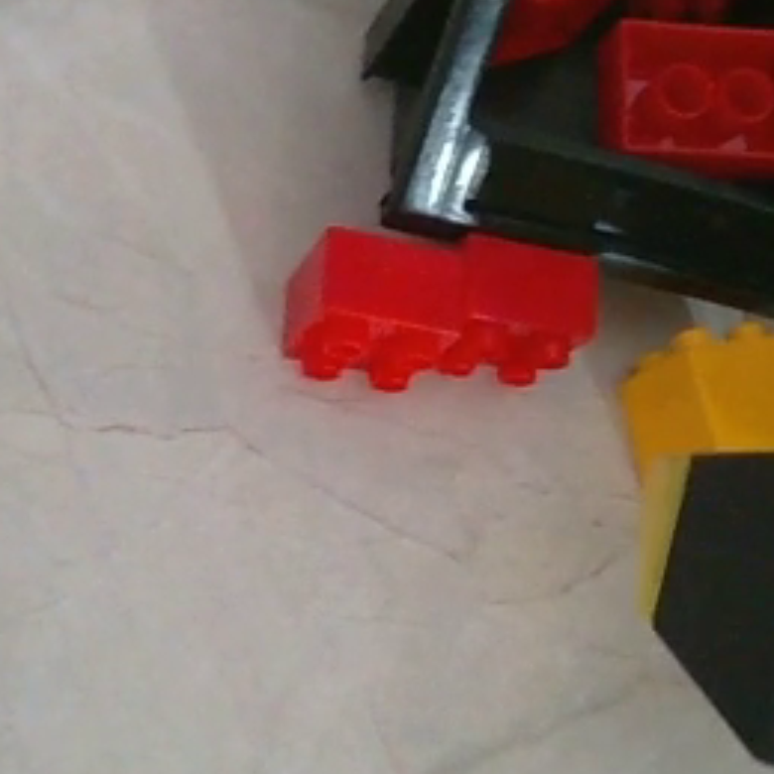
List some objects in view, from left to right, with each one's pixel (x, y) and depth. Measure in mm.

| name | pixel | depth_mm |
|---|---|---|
| red toy brick | [379, 305] | 243 |
| red toy brick | [525, 311] | 254 |

